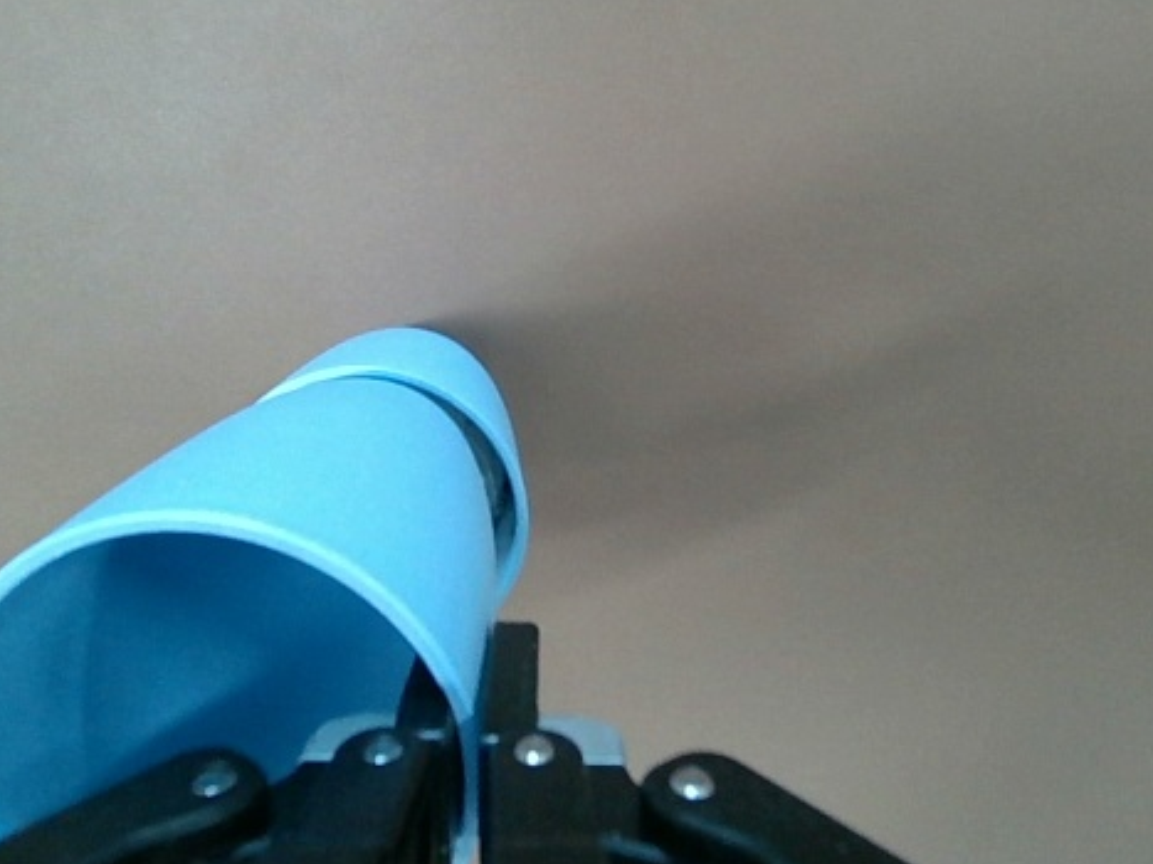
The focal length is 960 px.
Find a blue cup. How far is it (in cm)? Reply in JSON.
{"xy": [250, 596], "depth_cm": 19.3}
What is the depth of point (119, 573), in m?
0.16
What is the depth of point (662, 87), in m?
0.32
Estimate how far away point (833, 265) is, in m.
0.33
